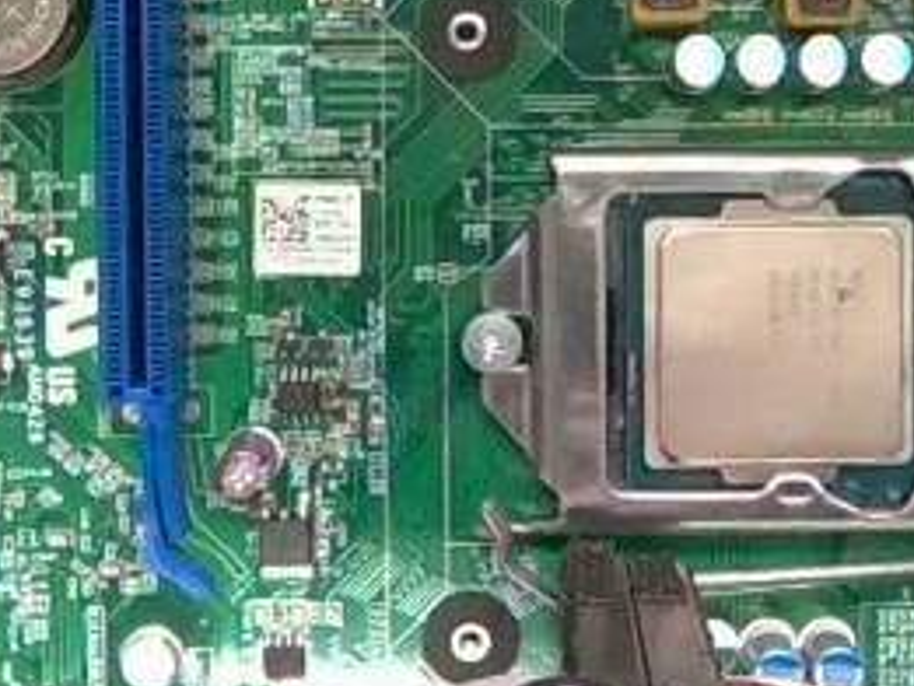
the cpu at (779, 334) width, estimated	32mm
the cpu at (779, 334) observed depth	167mm
